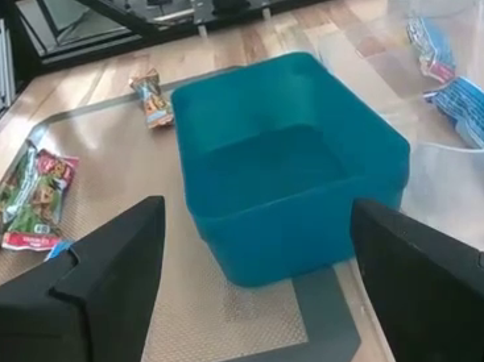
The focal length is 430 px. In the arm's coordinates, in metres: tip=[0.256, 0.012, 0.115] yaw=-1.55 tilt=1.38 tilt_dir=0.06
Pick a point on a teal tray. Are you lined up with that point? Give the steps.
Teal tray: pixel (286, 163)
Going straight down, the gripper lands: below the picture
Error right in the picture ~ 0.017 m
Error up in the picture ~ 0.211 m
Picture right, in the arm's axes = (cos(yaw), sin(yaw)) = (cos(-1.55), sin(-1.55)) = (0.021, -1.000)
Picture up, in the arm's axes = (-sin(yaw), cos(yaw)) = (1.000, 0.021)
Move = error right * picture right + error up * picture up = 0.017 * (0.021, -1.000) + 0.211 * (1.000, 0.021) = (0.211, -0.013) m
Target = tip + move = (0.256, 0.012) + (0.211, -0.013) = (0.467, -0.001) m
Length of the move = sqrt(0.211**2 + (-0.013)**2) = 0.211 m
Lined up (within 0.02 m)? 0.211 >= 0.02, so no
